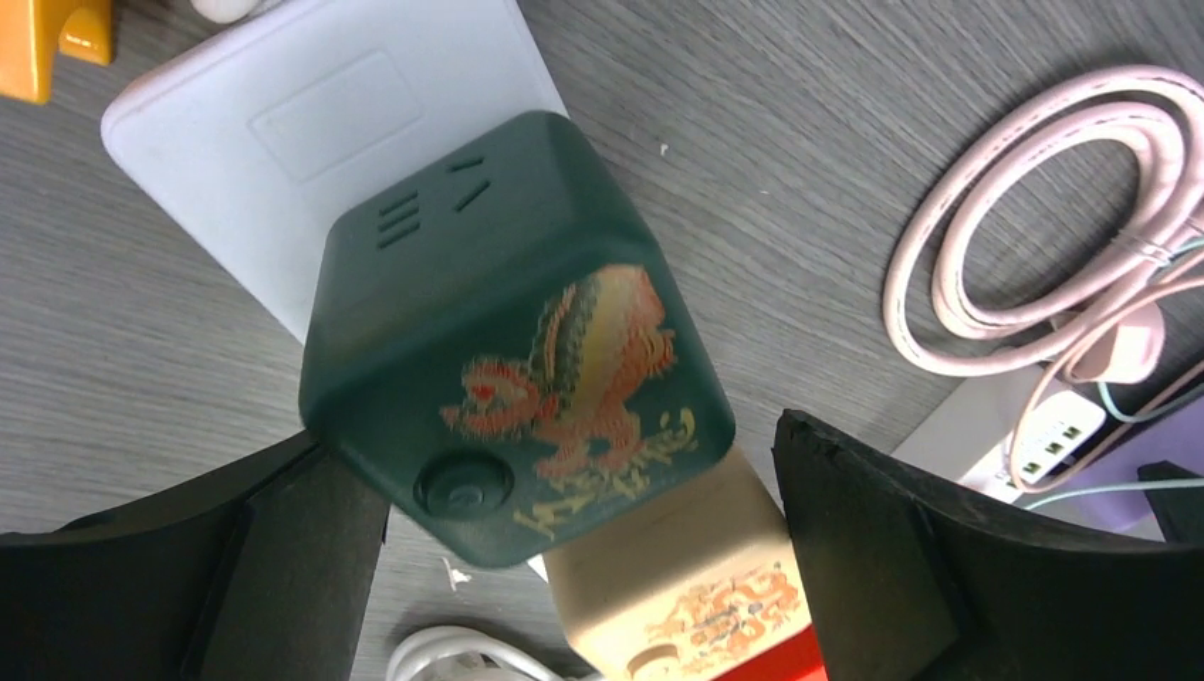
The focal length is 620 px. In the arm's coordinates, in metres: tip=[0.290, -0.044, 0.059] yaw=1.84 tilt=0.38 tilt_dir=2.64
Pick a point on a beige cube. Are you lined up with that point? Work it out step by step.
Beige cube: pixel (675, 582)
Where the gripper would land: (546, 313)
Error right in the picture ≈ 0.009 m
Error up in the picture ≈ -0.017 m
Picture right, in the arm's axes = (cos(yaw), sin(yaw)) = (cos(1.84), sin(1.84)) = (-0.266, 0.964)
Picture up, in the arm's axes = (-sin(yaw), cos(yaw)) = (-0.964, -0.266)
Move = error right × picture right + error up × picture up = 0.009 × (-0.266, 0.964) + (-0.017) × (-0.964, -0.266) = (0.014, 0.013) m
Goal = tip + move = (0.290, -0.044) + (0.014, 0.013) = (0.304, -0.031) m
Distance to move = √(0.014² + 0.013²) = 0.019 m
Lined up (within 0.02 m)? 0.019 < 0.02, so yes
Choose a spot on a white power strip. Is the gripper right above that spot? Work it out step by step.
White power strip: pixel (959, 439)
Where the gripper would land: (546, 313)
Error right in the picture ≈ 0.173 m
Error up in the picture ≈ -0.082 m
Picture right, in the arm's axes = (cos(yaw), sin(yaw)) = (cos(1.84), sin(1.84)) = (-0.266, 0.964)
Picture up, in the arm's axes = (-sin(yaw), cos(yaw)) = (-0.964, -0.266)
Move = error right × picture right + error up × picture up = 0.173 × (-0.266, 0.964) + (-0.082) × (-0.964, -0.266) = (0.033, 0.189) m
Goal = tip + move = (0.290, -0.044) + (0.033, 0.189) = (0.323, 0.145) m
Distance to move = √(0.033² + 0.189²) = 0.192 m
Lined up (within 0.02 m)? 0.192 ≥ 0.02, so no
